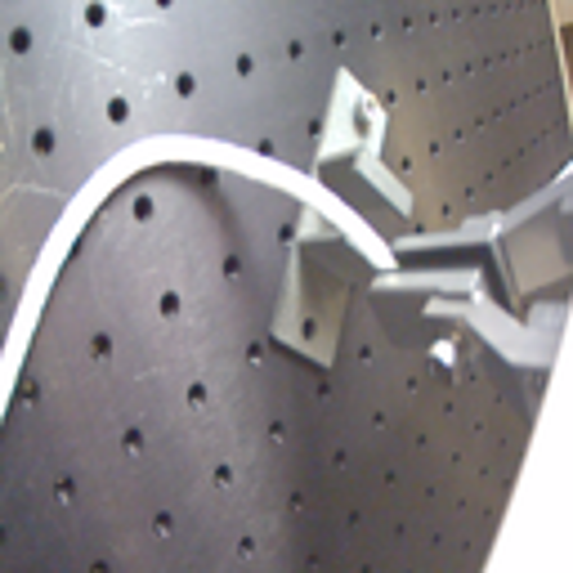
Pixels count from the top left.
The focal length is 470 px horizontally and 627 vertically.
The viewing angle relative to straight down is 36°.
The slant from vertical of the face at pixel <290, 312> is 88°.
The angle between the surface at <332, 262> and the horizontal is 89°.
